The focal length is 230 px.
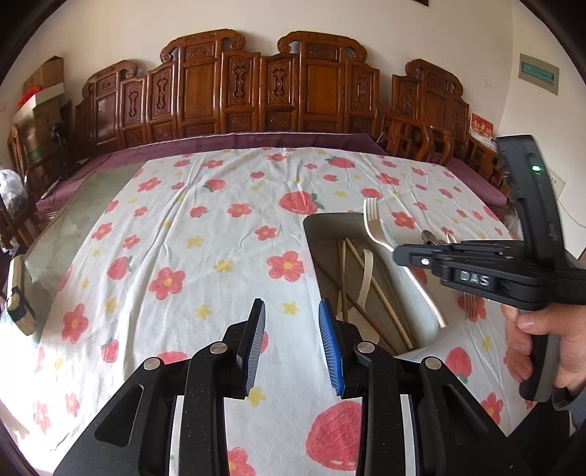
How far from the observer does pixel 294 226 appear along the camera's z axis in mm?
372

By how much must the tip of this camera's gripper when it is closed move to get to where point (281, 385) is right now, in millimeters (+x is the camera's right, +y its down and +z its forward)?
(-11, 102, 66)

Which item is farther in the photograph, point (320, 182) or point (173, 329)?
point (320, 182)

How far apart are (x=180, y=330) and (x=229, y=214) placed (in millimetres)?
225

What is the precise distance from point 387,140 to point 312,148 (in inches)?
25.38

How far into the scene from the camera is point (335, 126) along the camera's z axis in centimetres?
115.0

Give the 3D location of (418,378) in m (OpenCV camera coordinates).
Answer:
(0.047, 0.048, 0.064)

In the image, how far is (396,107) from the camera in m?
1.093

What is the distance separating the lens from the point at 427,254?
6.46 inches

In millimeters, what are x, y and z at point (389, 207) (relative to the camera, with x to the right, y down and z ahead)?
(202, -88, 437)

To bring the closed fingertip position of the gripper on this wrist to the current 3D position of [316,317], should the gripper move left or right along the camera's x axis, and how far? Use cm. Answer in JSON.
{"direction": "right", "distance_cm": 2.8}

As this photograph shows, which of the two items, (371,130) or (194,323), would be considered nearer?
(194,323)

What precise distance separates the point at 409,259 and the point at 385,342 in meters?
0.113

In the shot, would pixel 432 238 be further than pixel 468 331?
Yes

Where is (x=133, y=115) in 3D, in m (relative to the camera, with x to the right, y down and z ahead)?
(-0.991, -0.833, 0.951)

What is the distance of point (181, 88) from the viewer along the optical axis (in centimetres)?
93.3

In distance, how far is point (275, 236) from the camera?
352 millimetres

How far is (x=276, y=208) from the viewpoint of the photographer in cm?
40.4

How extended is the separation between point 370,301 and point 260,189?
0.309m

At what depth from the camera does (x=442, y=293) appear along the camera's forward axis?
284 mm

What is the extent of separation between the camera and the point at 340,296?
27.5 centimetres

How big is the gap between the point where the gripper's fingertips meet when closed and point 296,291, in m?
0.152

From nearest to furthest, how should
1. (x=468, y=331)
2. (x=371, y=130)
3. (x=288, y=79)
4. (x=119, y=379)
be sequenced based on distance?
(x=119, y=379) → (x=468, y=331) → (x=288, y=79) → (x=371, y=130)

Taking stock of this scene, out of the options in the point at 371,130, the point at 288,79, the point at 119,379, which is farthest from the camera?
the point at 371,130

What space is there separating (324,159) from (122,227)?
52.5 centimetres

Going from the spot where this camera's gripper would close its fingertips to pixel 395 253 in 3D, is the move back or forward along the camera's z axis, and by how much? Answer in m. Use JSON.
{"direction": "forward", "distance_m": 0.065}

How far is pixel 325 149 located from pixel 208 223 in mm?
449
